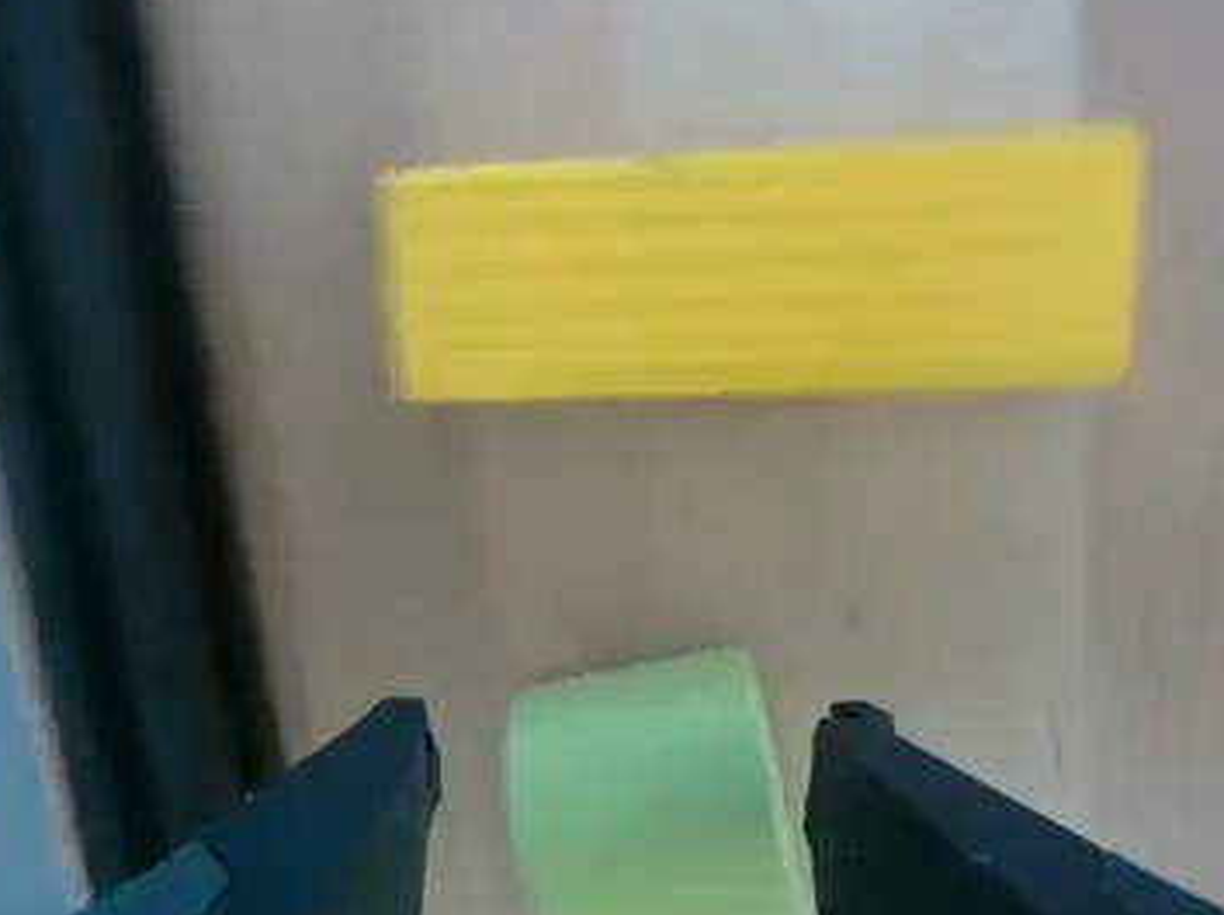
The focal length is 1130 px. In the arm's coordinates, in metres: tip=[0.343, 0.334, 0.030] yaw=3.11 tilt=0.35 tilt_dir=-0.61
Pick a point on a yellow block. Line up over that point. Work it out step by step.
Yellow block: at (757, 258)
Where the gripper would land: (644, 720)
Offset right in the picture ≈ 0.010 m
Offset up in the picture ≈ 0.048 m
Picture right, in the arm's axes = (cos(yaw), sin(yaw)) = (cos(3.11), sin(3.11)) = (-1.000, 0.032)
Picture up, in the arm's axes = (-sin(yaw), cos(yaw)) = (-0.032, -1.000)
Move = offset right × picture right + offset up × picture up = 0.010 × (-1.000, 0.032) + 0.048 × (-0.032, -1.000) = (-0.012, -0.048) m
Target = tip + move = (0.343, 0.334) + (-0.012, -0.048) = (0.331, 0.286) m
Length of the move = √((-0.012)² + (-0.048)²) = 0.049 m
Lined up to begin with (within 0.02 m)? 0.049 ≥ 0.02, so no
